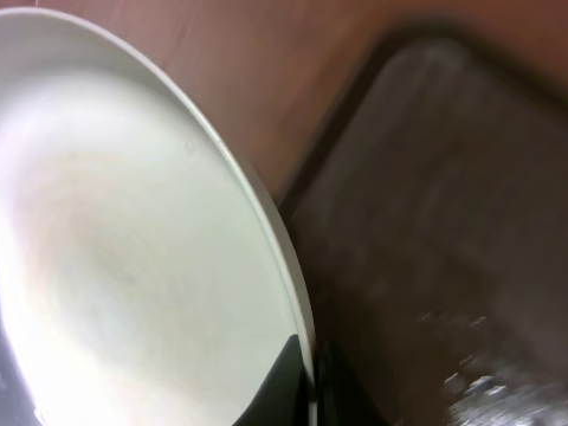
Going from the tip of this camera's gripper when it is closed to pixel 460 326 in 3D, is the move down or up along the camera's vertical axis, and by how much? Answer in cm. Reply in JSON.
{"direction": "down", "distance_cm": 3.1}

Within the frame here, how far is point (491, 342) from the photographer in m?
0.22

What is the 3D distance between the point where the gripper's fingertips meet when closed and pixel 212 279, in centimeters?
3.3

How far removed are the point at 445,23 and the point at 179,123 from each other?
0.21m

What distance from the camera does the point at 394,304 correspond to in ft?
0.71

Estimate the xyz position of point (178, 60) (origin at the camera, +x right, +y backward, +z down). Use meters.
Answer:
(-0.062, -0.229, -0.089)

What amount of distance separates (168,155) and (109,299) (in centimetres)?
5.3

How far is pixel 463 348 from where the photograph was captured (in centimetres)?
21.5

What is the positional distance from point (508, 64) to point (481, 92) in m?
0.03

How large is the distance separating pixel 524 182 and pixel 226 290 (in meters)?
0.20

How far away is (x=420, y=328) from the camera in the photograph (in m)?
0.22

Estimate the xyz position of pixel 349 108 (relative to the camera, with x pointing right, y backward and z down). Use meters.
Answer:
(0.039, -0.227, -0.063)

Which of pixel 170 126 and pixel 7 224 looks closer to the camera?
pixel 170 126

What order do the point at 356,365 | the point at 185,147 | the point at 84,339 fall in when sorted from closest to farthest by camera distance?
1. the point at 185,147
2. the point at 84,339
3. the point at 356,365

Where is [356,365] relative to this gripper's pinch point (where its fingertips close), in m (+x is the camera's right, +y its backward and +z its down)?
(0.034, -0.119, 0.051)

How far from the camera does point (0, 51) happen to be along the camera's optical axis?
117mm

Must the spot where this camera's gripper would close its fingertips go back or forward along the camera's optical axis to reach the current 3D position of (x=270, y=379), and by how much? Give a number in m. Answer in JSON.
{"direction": "back", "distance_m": 0.025}

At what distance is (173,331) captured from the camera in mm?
115

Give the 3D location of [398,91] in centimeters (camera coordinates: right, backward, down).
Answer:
(6.9, -22.7, -7.3)

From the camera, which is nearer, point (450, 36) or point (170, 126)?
point (170, 126)

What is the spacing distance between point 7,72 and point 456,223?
0.22 metres

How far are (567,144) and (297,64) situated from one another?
17.5 centimetres

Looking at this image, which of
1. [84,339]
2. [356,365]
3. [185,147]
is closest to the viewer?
[185,147]

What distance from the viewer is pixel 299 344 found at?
0.08m

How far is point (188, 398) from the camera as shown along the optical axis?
0.379 feet

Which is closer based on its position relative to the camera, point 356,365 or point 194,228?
point 194,228

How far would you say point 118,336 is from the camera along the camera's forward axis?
126mm
